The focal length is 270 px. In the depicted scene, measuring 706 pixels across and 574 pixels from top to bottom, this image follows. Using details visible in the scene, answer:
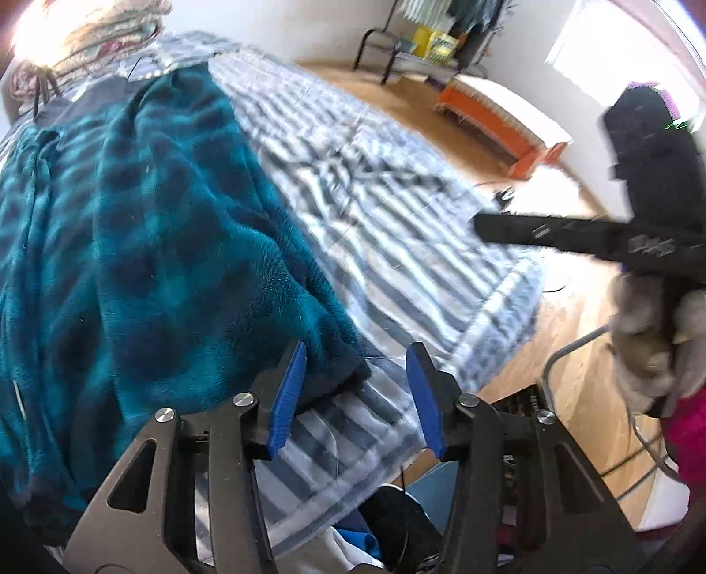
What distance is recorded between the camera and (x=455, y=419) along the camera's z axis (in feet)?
0.23

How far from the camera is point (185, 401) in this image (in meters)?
0.12

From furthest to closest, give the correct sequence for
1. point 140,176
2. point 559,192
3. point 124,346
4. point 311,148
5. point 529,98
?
point 529,98, point 559,192, point 311,148, point 140,176, point 124,346

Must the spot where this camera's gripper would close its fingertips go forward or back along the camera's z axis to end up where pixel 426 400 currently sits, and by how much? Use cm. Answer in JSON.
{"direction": "back", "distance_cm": 4.5}

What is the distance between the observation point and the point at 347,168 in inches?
10.62

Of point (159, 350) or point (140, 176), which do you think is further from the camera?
point (140, 176)

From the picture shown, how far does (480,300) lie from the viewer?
0.21m

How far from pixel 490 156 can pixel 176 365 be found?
5.939 feet

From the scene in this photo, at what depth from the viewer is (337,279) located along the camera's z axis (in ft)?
0.64

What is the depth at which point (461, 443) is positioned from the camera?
0.06 metres

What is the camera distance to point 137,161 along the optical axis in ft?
0.59

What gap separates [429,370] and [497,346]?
14.1 cm

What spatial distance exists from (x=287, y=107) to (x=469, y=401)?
1.302 feet

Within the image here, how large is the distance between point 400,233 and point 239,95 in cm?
34.0

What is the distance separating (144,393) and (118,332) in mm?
38

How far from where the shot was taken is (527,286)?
9.69 inches

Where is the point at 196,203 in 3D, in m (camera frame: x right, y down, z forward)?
(-0.104, -0.051, 0.158)

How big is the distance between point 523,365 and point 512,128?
1416 millimetres

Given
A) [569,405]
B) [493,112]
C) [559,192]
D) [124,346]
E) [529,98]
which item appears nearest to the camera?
[124,346]

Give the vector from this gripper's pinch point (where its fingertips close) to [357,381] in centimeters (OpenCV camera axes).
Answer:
(0.4, 2.6, 2.7)

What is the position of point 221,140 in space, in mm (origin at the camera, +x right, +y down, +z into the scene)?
(-125, -134, 218)

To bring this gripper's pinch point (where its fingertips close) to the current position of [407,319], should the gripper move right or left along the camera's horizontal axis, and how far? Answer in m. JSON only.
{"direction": "right", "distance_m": 0.040}

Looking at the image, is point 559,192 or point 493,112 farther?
point 559,192

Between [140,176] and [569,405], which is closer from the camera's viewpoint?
[140,176]

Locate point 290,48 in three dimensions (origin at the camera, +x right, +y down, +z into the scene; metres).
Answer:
(-0.432, -1.629, 1.385)

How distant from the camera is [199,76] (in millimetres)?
255

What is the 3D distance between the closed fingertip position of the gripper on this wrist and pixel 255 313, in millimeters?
53
